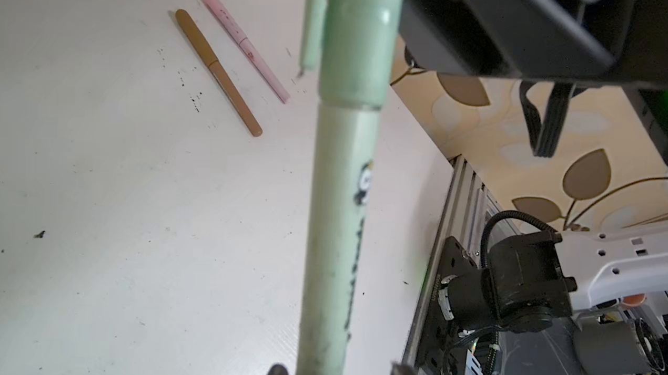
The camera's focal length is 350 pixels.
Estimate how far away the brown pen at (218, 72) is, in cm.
32.9
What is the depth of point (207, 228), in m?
0.286
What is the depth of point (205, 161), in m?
0.309
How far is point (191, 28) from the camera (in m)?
0.349
